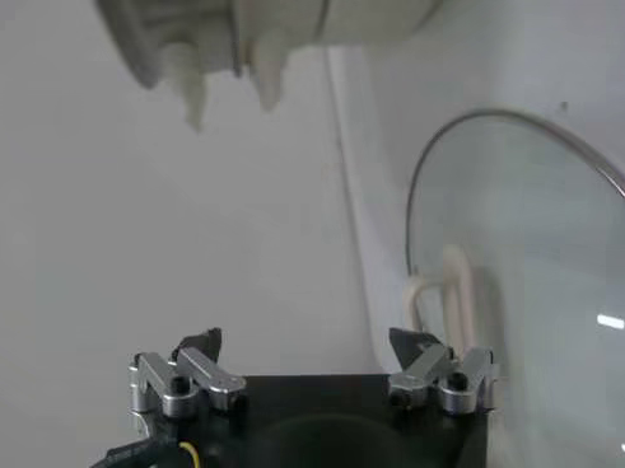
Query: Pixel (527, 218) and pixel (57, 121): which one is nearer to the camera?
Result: Pixel (527, 218).
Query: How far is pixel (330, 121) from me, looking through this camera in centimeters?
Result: 61.2 centimeters.
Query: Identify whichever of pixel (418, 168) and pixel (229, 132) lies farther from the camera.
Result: Pixel (229, 132).
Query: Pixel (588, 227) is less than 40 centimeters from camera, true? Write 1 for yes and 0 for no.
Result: 1
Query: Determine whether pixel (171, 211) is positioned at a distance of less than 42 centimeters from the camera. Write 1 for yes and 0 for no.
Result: 0
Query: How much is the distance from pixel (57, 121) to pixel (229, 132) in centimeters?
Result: 23.2 centimeters.
